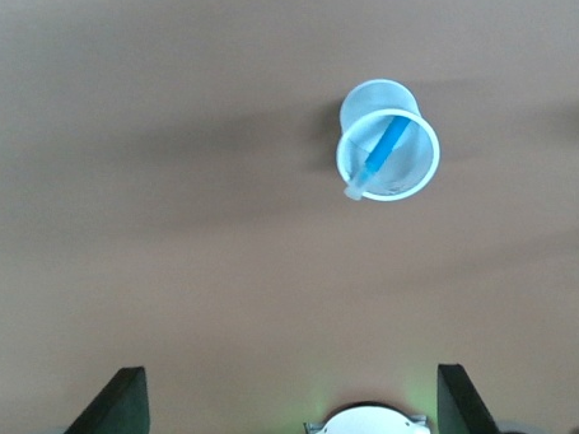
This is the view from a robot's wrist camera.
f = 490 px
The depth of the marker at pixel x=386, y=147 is 46.1 cm.
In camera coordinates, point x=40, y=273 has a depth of 66.4 cm.
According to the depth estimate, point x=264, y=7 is 46.4 cm from the camera.
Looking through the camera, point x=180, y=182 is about 57.5 cm away.
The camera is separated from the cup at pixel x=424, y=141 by 45.2 cm.
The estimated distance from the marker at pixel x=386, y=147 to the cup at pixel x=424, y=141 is 3.6 cm.
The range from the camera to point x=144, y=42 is 49.4 cm.
